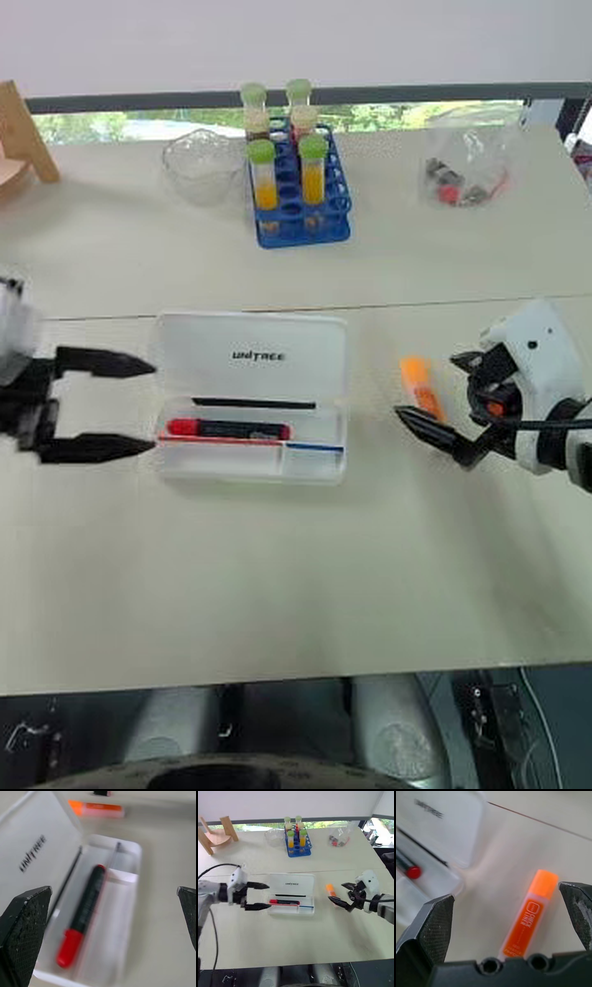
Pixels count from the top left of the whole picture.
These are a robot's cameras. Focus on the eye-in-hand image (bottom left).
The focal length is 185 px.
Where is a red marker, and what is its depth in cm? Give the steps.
Pixel: (83, 915)
Endpoints: (62, 967), (100, 864)
Span in pixels = √((100 - 62)² + (967 - 864)²) = 110 px
Real span ≈ 12.2 cm
Depth = focal length × real span / span in pixels = 185 × 12.2 / 110 = 20.5 cm
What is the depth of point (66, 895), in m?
0.218
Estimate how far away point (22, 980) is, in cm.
6.6
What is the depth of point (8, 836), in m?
0.167
